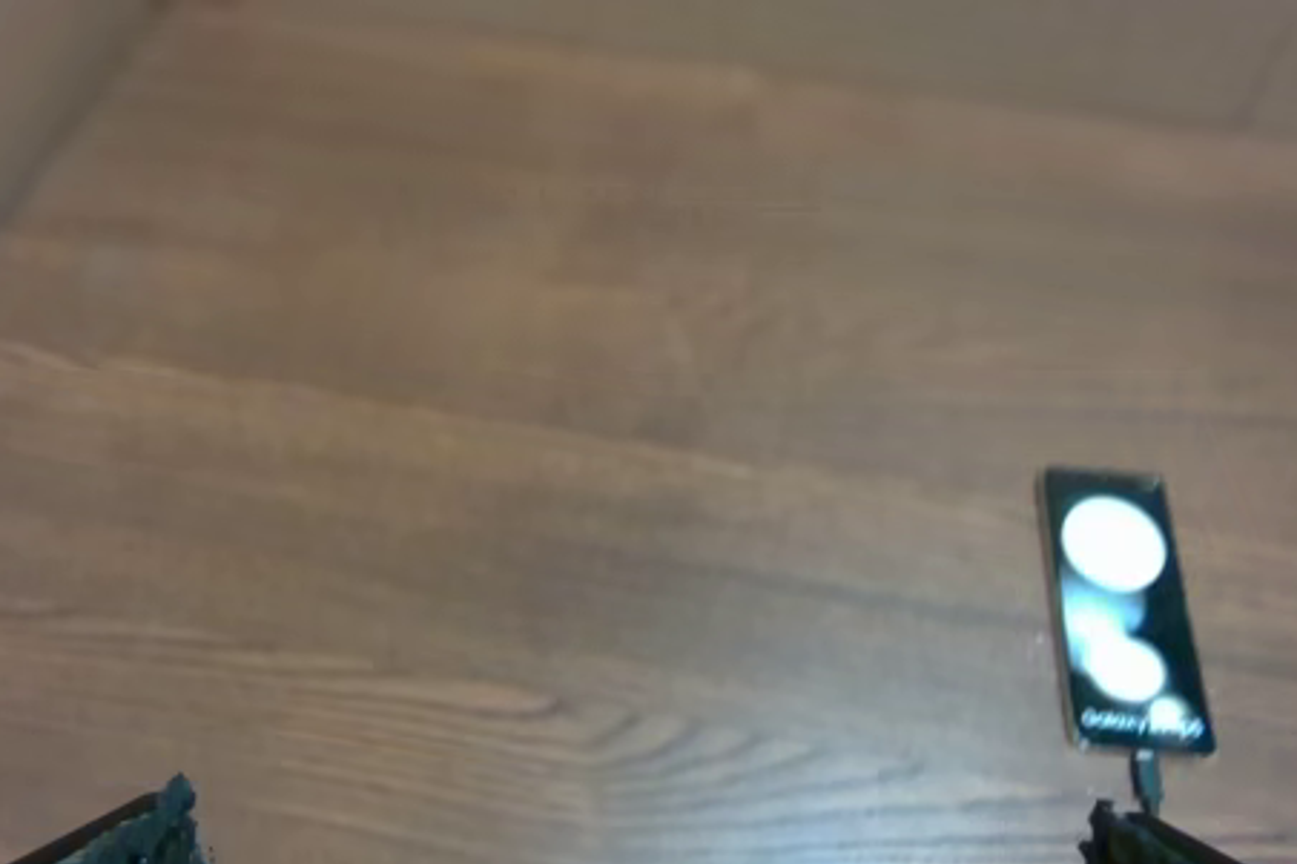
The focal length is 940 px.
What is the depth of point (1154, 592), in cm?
50.6
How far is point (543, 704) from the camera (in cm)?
47.4
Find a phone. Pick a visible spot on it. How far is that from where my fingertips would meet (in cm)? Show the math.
Where the fingertips would meet: at (641, 848), depth: about 9.5 cm
Phone: at (1137, 704), depth: about 47.4 cm
Forward = object depth - fingertip depth = 47.4 - 9.5 = 37.9 cm
Right of the fingertips: about 25.0 cm
Down from the fingertips: about 6.1 cm
Straight-line distance = sqrt(forward^2 + right^2 + down^2) = sqrt(37.9^2 + 25.0^2 + 6.1^2) = 45.8 cm
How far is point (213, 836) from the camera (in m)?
0.439
